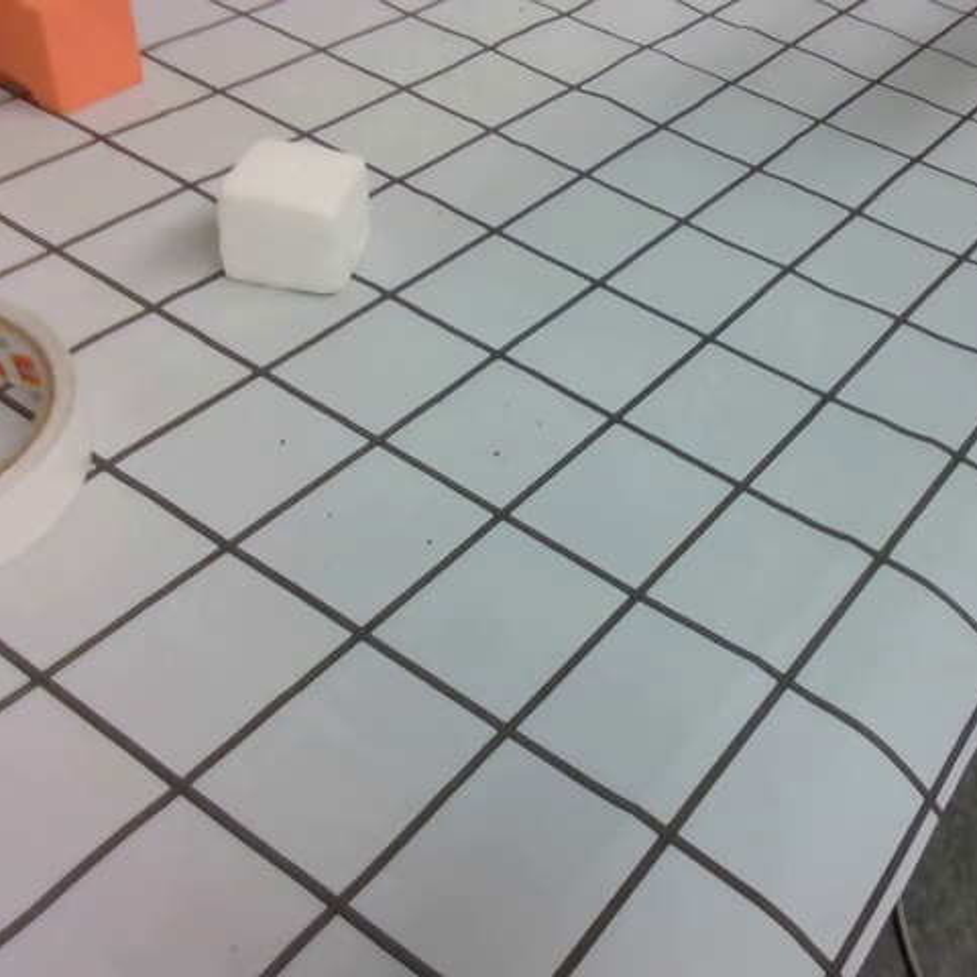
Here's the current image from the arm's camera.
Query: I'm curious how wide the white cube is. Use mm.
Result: 45 mm
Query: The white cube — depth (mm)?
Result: 347 mm
